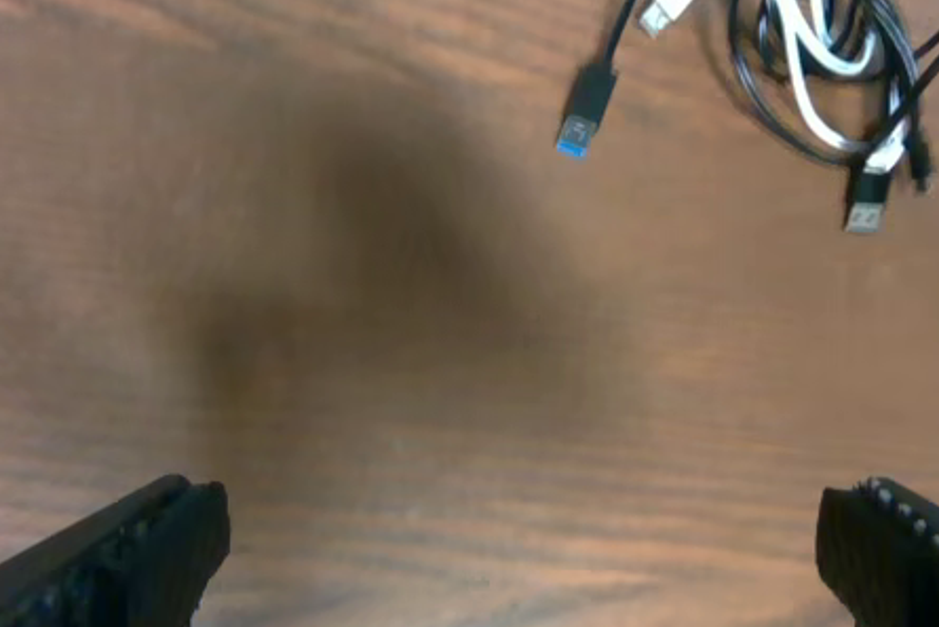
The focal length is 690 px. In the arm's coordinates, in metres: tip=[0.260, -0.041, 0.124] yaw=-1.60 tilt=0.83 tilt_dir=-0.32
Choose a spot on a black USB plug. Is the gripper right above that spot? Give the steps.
Black USB plug: pixel (596, 81)
Spot straight below the gripper: (396, 513)
Error right in the image ~ 0.070 m
Error up in the image ~ 0.171 m
Image right, in the arm's axes = (cos(yaw), sin(yaw)) = (cos(-1.60), sin(-1.60)) = (-0.029, -1.000)
Image up, in the arm's axes = (-sin(yaw), cos(yaw)) = (1.000, -0.029)
Move = error right * image right + error up * image up = 0.070 * (-0.029, -1.000) + 0.171 * (1.000, -0.029) = (0.169, -0.075) m
Goal = tip + move = (0.260, -0.041) + (0.169, -0.075) = (0.429, -0.116) m
Distance to move = sqrt(0.169**2 + (-0.075)**2) = 0.185 m
Lined up (within 0.02 m)? 0.185 >= 0.02, so no
